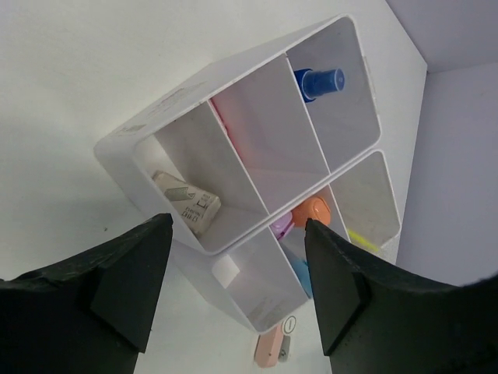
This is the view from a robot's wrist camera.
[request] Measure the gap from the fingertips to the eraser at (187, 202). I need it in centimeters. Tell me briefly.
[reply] It measures 8.8 centimeters.
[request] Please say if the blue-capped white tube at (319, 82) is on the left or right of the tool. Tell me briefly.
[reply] Right, judging by the image.
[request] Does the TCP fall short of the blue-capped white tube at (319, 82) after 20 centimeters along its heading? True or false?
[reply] False
